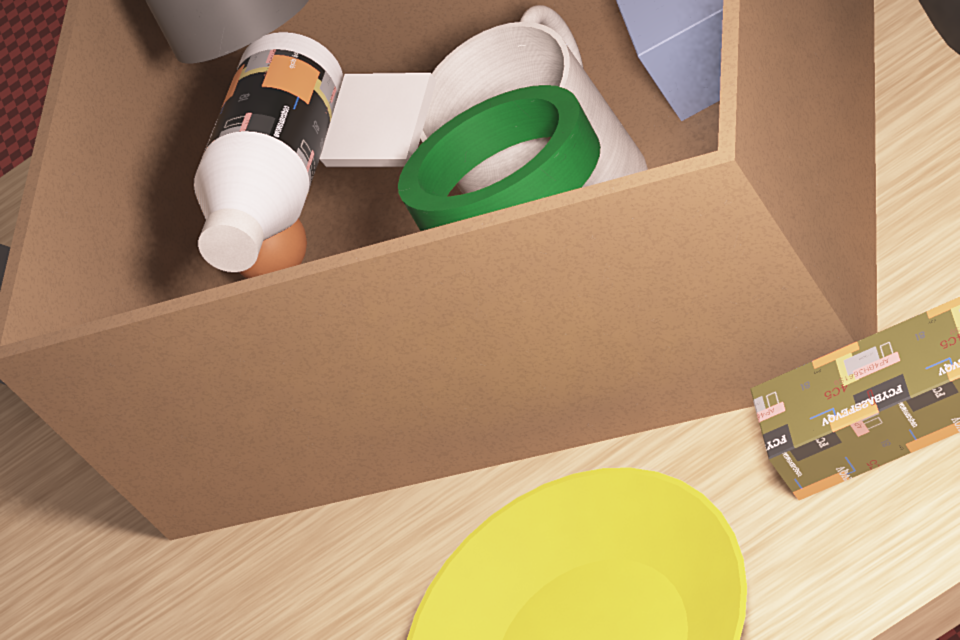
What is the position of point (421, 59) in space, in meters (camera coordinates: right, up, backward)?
(-0.034, 0.150, -1.594)

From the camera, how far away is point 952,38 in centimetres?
139.5

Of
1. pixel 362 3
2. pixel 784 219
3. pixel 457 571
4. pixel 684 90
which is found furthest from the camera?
pixel 362 3

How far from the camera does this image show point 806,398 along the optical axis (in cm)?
127.7

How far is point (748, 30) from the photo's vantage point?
1.257 meters

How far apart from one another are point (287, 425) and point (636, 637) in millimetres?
216

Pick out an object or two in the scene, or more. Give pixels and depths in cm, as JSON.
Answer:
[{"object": "tile", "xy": [378, 119], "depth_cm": 142.8}]

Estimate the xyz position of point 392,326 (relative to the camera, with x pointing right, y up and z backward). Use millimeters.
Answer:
(-41, -3, -1312)

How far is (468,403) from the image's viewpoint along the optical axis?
1.357 meters

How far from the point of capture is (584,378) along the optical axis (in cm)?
133.3

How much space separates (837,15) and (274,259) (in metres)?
0.341

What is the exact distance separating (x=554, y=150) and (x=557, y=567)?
0.201 m

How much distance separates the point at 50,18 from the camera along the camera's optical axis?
3061 mm

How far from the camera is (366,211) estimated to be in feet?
5.096

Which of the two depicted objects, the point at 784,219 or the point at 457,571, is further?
the point at 457,571

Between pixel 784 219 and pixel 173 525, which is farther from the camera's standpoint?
pixel 173 525

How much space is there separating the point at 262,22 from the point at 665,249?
0.311 m

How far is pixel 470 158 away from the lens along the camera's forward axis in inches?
54.21
